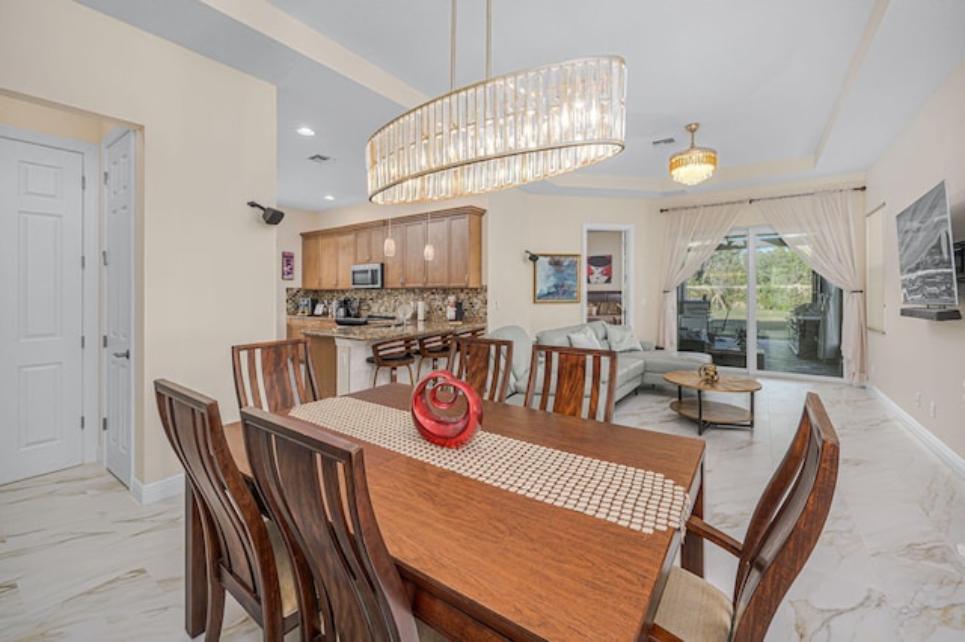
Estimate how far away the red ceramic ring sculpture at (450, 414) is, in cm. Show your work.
Edges: (445, 370), (445, 448)
Actual size: about 28.4 cm
Size in pixels = 448 - 370 = 78 px
Focal length: about 430 px
Distance from the camera = focal length * actual size / size in pixels = 430 * 28.4 / 78 = 156.6 cm
